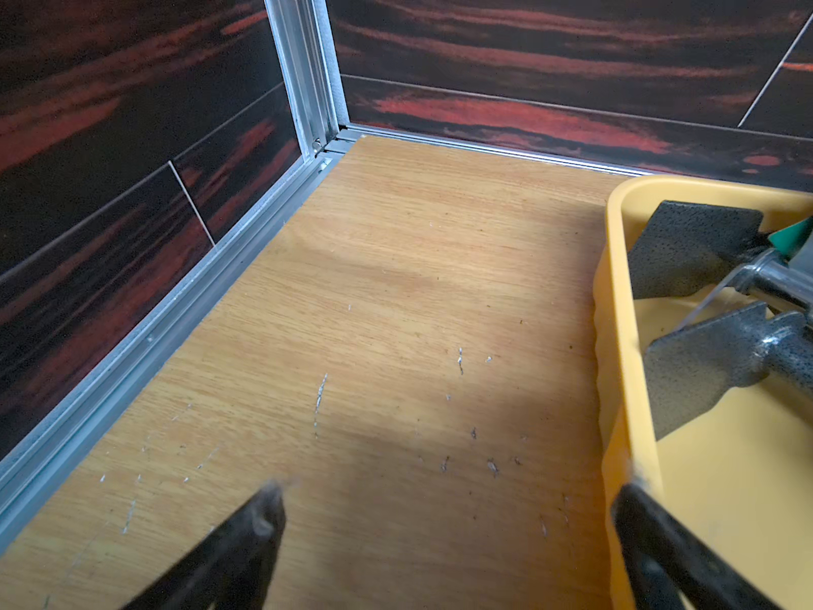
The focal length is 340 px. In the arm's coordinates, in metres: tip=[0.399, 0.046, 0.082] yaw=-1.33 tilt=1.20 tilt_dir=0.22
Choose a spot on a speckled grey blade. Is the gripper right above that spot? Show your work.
Speckled grey blade: at (692, 242)
Spot straight below the gripper: (433, 552)
Offset right in the picture ≈ 0.155 m
Offset up in the picture ≈ 0.140 m
Picture right, in the arm's axes = (cos(yaw), sin(yaw)) = (cos(-1.33), sin(-1.33)) = (0.238, -0.971)
Picture up, in the arm's axes = (-sin(yaw), cos(yaw)) = (0.971, 0.238)
Move = offset right × picture right + offset up × picture up = 0.155 × (0.238, -0.971) + 0.140 × (0.971, 0.238) = (0.173, -0.117) m
Target = tip + move = (0.399, 0.046) + (0.173, -0.117) = (0.572, -0.071) m
Distance to move = √(0.173² + (-0.117)²) = 0.209 m
Lined up (within 0.02 m)? 0.209 ≥ 0.02, so no
